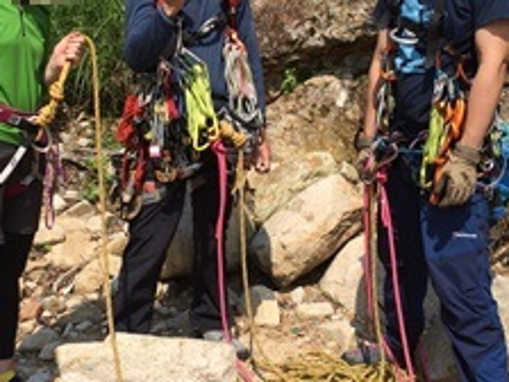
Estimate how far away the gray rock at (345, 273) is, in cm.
399.4
